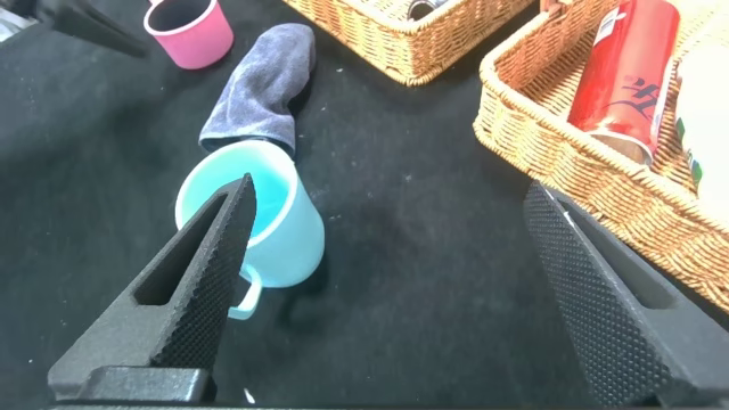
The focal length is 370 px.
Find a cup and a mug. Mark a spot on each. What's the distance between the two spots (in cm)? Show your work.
Cup: at (188, 26), depth ≈ 40.3 cm
Mug: at (285, 251), depth ≈ 23.6 cm
Difference in the image plane ≈ 26.7 cm
Depth difference = 40.3 - 23.6 = 16.7 cm
Distance = √(difference in the image plane² + depth difference²) = √(26.7² + 16.7²) = 31.5 cm
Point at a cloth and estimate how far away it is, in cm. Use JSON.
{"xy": [269, 79], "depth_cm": 35.3}
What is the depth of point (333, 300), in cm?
28.2
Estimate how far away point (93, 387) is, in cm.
6.2
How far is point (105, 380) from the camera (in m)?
0.063
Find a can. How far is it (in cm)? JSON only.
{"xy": [619, 106], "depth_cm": 24.5}
